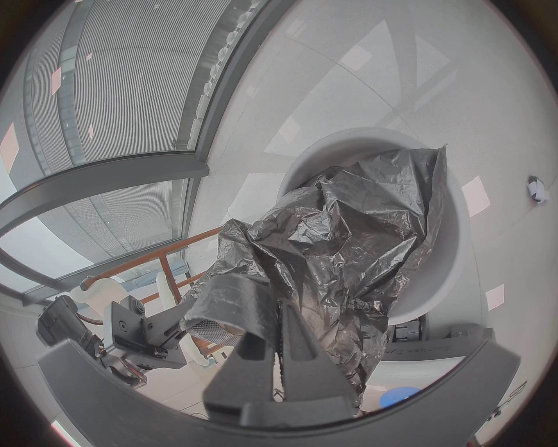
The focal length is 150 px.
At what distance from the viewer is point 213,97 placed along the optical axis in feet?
1.85

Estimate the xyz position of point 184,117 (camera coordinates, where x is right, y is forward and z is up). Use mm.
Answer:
(-474, 585, 537)

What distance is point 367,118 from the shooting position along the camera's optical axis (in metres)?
0.27

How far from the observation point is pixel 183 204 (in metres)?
1.20

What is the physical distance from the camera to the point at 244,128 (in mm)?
552

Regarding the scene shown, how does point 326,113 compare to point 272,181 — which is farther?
point 272,181

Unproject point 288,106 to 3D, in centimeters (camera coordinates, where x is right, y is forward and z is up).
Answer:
(3.0, 39.8, 36.4)

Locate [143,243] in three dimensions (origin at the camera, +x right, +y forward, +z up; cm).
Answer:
(-149.1, 130.6, -21.6)

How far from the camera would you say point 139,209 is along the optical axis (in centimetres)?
92.0

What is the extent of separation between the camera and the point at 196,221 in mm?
1222

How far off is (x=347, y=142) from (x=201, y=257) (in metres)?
1.62

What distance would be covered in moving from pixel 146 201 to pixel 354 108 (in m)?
1.33

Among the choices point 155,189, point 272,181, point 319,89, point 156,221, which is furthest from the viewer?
point 156,221

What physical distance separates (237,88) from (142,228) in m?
1.39

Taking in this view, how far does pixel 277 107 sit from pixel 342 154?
0.42 metres

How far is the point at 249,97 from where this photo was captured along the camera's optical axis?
0.49m

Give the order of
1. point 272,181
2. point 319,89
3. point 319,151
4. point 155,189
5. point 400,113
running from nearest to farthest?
point 319,151 < point 400,113 < point 319,89 < point 272,181 < point 155,189

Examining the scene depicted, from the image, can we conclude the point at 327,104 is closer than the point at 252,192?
Yes

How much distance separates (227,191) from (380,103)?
2.361 ft

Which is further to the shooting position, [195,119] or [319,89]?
[195,119]

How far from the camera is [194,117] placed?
0.62 metres

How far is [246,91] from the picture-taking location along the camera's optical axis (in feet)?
1.61

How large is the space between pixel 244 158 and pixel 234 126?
0.17 metres
